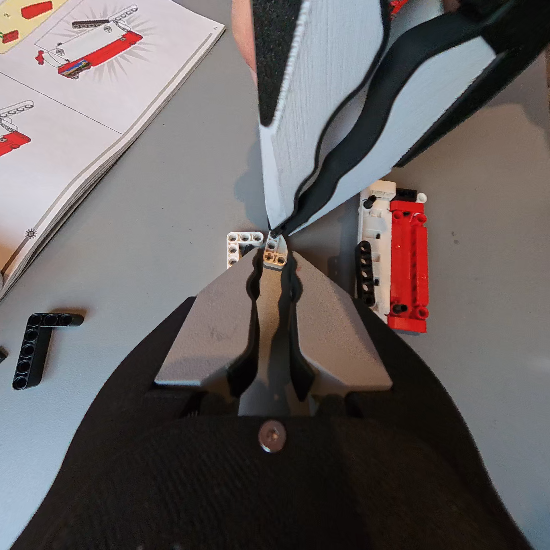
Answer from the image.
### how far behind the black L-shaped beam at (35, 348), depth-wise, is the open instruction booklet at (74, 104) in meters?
0.042 m

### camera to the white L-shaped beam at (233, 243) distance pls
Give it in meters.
0.148 m

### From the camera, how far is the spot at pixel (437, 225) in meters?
0.169 m

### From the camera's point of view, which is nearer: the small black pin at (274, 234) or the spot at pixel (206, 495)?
the spot at pixel (206, 495)

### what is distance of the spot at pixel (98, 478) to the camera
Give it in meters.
0.044 m

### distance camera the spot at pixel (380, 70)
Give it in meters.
0.079 m

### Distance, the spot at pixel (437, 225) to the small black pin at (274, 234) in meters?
0.122 m

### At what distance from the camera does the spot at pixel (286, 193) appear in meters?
0.105 m

